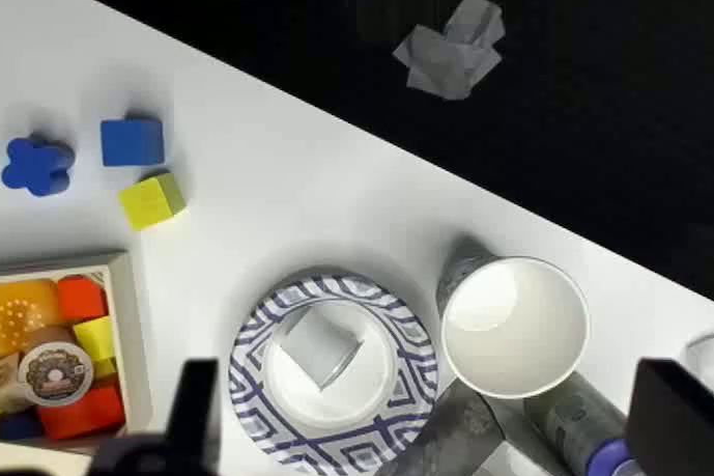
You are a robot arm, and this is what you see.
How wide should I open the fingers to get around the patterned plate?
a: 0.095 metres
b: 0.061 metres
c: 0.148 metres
c
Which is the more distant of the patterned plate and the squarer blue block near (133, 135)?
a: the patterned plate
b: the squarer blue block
a
